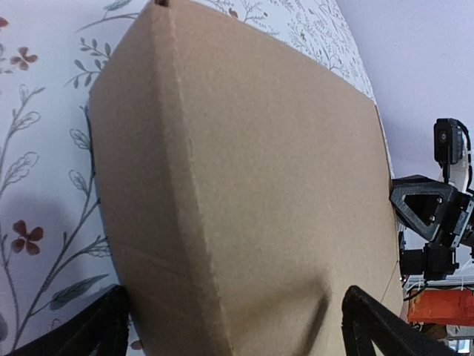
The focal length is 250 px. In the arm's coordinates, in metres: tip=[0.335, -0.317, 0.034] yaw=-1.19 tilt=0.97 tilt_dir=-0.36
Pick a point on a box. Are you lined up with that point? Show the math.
Box: at (244, 176)
Spot straight below the gripper: (235, 305)
Offset right in the image ≈ -0.024 m, ignoring height (the point only appears right of the landing spot because of the viewpoint)
Offset up in the image ≈ 0.044 m
Image right, in the arm's axes = (cos(yaw), sin(yaw)) = (cos(-1.19), sin(-1.19)) = (0.372, -0.928)
Image up, in the arm's axes = (-sin(yaw), cos(yaw)) = (0.928, 0.372)
Move = offset right × image right + offset up × image up = -0.024 × (0.372, -0.928) + 0.044 × (0.928, 0.372) = (0.032, 0.039) m
Goal = tip + move = (0.335, -0.317) + (0.032, 0.039) = (0.367, -0.278) m
Length of the move = √(0.032² + 0.039²) = 0.050 m
Lined up (within 0.02 m)? 0.050 ≥ 0.02, so no
